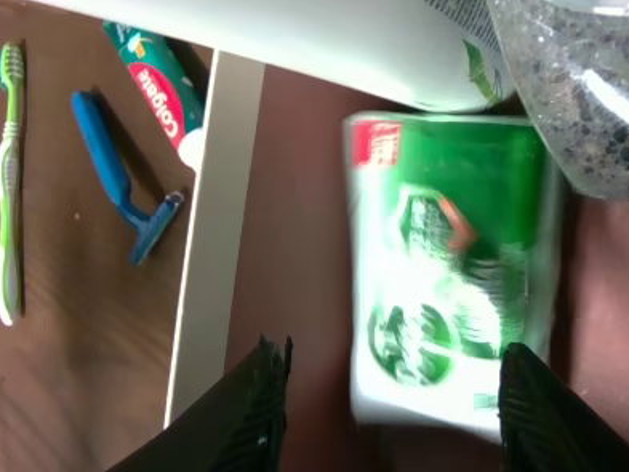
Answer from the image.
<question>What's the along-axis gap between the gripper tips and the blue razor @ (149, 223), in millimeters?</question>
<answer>147mm.</answer>
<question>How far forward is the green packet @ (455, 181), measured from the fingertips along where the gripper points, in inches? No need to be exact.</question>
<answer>2in.</answer>
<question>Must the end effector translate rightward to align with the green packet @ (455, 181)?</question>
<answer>Yep.</answer>
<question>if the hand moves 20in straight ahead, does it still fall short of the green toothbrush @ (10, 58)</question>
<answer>Nope.</answer>
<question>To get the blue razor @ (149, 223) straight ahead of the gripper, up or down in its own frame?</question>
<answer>Down.</answer>
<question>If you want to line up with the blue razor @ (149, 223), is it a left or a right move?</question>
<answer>Left.</answer>
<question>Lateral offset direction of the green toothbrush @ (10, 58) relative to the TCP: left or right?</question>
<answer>Left.</answer>
